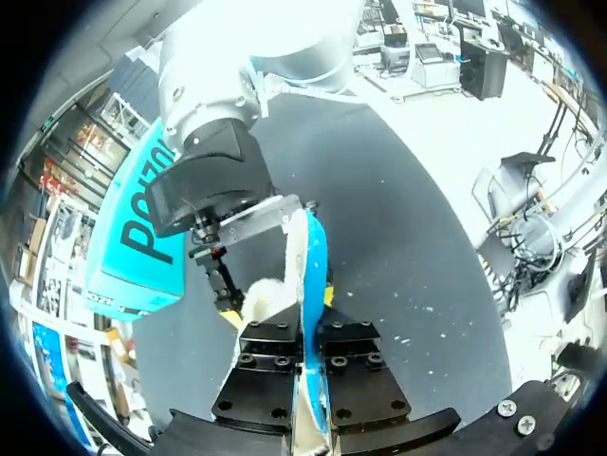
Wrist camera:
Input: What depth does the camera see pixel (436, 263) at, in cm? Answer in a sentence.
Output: Pixel (436, 263) lies at roughly 16.6 centimeters from the camera.
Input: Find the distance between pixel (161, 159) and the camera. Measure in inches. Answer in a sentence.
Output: Pixel (161, 159) has a depth from the camera of 12.3 inches.
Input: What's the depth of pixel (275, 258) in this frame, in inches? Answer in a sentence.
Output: The depth of pixel (275, 258) is 9.2 inches.
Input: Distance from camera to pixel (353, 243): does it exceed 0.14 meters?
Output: yes
